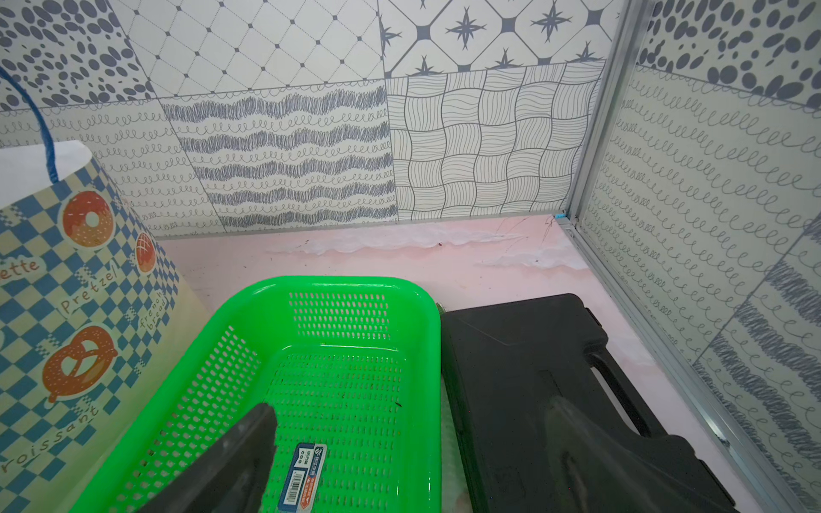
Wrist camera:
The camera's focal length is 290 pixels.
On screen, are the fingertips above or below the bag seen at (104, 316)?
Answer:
below
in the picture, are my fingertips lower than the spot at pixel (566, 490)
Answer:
no
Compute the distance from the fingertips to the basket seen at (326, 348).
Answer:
~337 mm
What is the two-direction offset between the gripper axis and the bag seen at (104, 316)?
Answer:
267 mm left, 72 mm down
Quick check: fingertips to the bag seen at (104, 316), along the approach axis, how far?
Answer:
~136 mm
